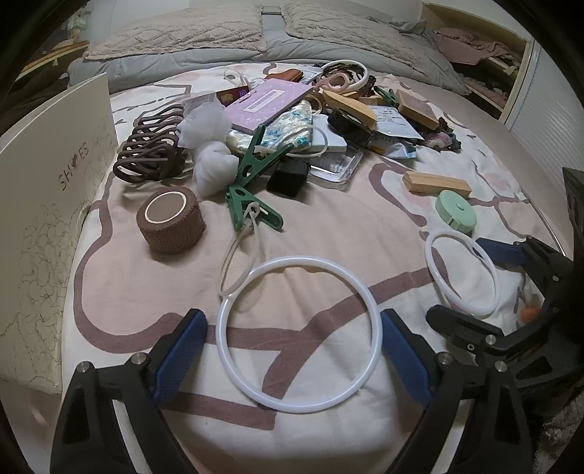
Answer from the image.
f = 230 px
**Depth estimate for the point at (269,421), please. (Unit: millimeters) A rough figure will do. Answer in JSON.**
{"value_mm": 80}

**From the camera's point of view, which is nearer: the point at (339,174) or the point at (437,356)? Answer in JSON.**
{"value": "point at (437,356)"}

**The point at (145,170) vs the point at (207,286): is the first one nearer the camera? Answer in JSON.**
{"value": false}

